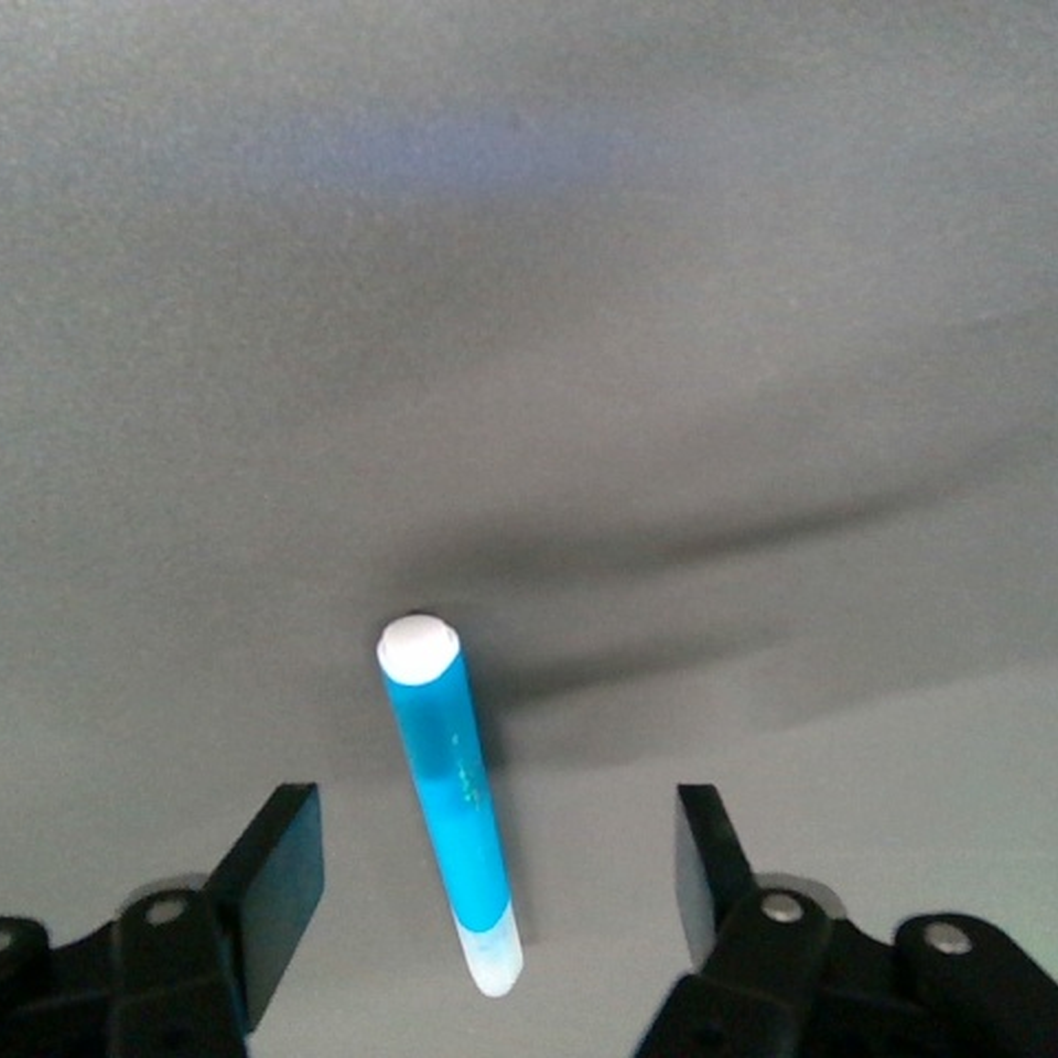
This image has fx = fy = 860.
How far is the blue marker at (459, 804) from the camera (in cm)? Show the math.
Real size ~ 1.5 cm
Endpoints: (423, 814), (491, 796)
Size in pixels = sqrt((491 - 423)**2 + (814 - 796)**2) = 70 px
Distance from the camera = focal length * real size / size in pixels = 860 * 1.5 / 70 = 18.4 cm
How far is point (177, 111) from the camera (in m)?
0.109
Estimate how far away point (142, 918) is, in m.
0.110
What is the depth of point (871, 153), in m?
0.114
